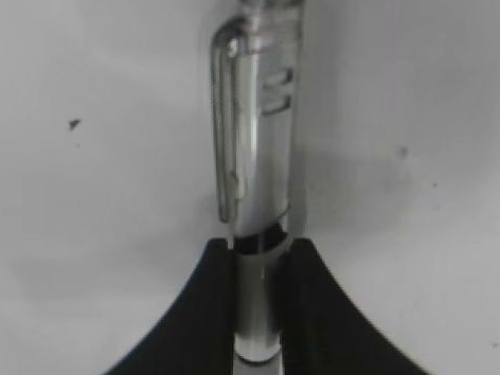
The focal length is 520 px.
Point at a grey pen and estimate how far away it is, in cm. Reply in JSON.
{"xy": [255, 51], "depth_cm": 9.0}
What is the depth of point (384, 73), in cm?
9.9
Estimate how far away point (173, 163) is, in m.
0.110
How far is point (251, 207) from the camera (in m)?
0.105
